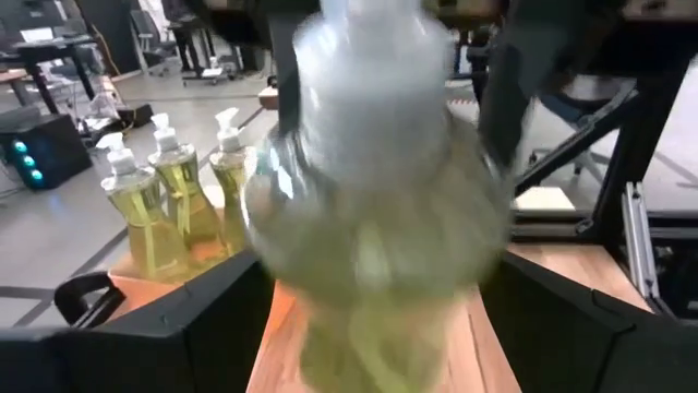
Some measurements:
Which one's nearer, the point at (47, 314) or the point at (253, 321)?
The point at (253, 321)
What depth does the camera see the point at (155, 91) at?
4.95 meters
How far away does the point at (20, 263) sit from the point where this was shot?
2.03 meters
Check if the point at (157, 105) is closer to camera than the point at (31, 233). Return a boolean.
False
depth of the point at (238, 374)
0.08 meters
